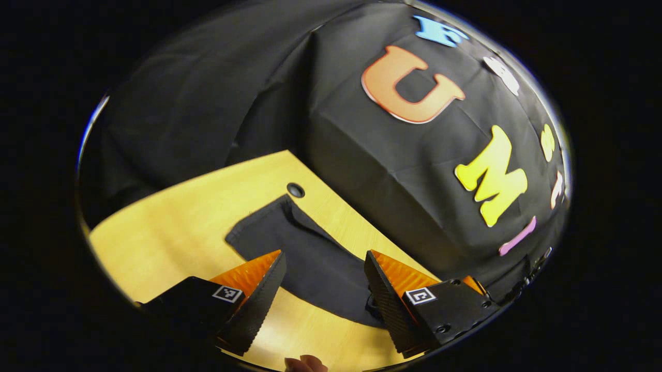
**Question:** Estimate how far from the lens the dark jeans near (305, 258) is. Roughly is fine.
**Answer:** 28 cm

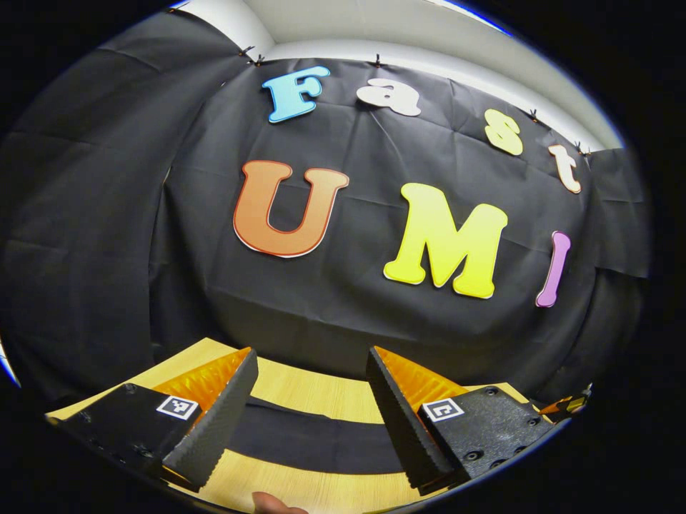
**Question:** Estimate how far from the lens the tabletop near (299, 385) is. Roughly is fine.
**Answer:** 46 cm

